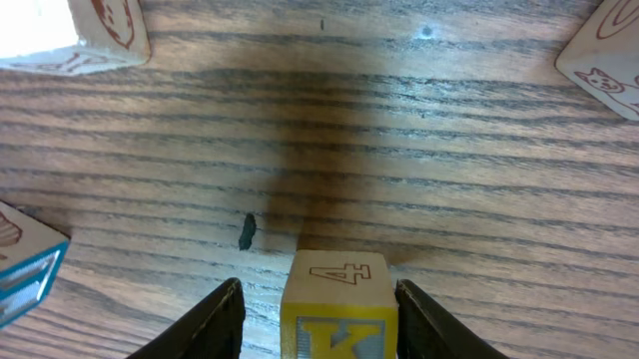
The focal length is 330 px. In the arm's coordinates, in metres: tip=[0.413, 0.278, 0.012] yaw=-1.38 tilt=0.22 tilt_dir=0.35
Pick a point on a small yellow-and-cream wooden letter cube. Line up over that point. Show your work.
Small yellow-and-cream wooden letter cube: at (337, 312)
Going straight down, the gripper lands at: (316, 296)
Error right in the image ≈ 0.006 m
Error up in the image ≈ 0.005 m (measured parallel to the ground, though from here the point appears below the landing spot)
Image right, in the arm's axes = (cos(yaw), sin(yaw)) = (cos(-1.38), sin(-1.38)) = (0.190, -0.982)
Image up, in the arm's axes = (-sin(yaw), cos(yaw)) = (0.982, 0.190)
Move = error right * image right + error up * image up = 0.006 * (0.190, -0.982) + 0.005 * (0.982, 0.190) = (0.006, -0.005) m
Goal = tip + move = (0.413, 0.278) + (0.006, -0.005) = (0.419, 0.273) m
Distance to move = sqrt(0.006^2 + (-0.005)^2) = 0.008 m
Lined up already (within 0.02 m)? 0.008 < 0.02, so yes
